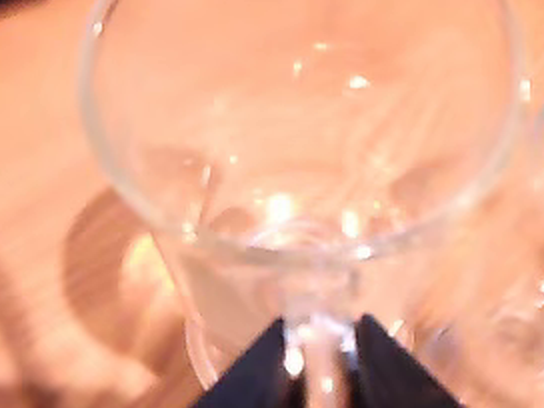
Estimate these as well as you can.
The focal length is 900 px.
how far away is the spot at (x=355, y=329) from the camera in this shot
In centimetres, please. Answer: 12.6 centimetres.
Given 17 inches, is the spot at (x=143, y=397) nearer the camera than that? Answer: Yes
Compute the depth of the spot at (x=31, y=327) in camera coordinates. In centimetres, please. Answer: The spot at (x=31, y=327) sits about 28.6 centimetres away.
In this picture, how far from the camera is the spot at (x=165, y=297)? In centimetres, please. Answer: Maybe 29.9 centimetres.
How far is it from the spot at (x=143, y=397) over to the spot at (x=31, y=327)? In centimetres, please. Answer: Roughly 4.2 centimetres.
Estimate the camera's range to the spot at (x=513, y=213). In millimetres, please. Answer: I'd say 341 millimetres.
